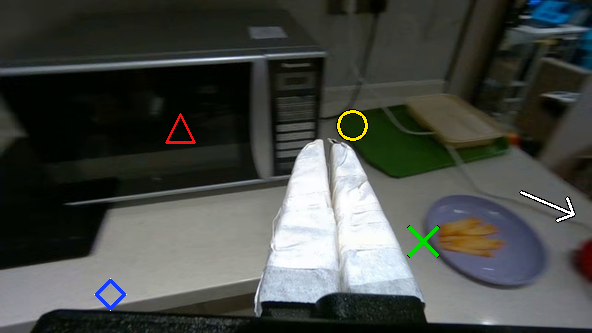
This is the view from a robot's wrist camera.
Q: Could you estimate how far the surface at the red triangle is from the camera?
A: Approximately 513 millimeters.
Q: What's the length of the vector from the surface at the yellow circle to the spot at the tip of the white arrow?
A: Roughly 496 millimeters.
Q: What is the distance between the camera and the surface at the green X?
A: Somewhere near 529 millimeters.
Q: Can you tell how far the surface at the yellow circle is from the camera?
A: 795 millimeters, roughly.
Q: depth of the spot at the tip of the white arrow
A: Roughly 575 millimeters.
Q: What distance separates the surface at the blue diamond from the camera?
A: The depth is 468 millimeters.
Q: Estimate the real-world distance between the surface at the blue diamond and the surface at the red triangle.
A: I get 290 millimeters.
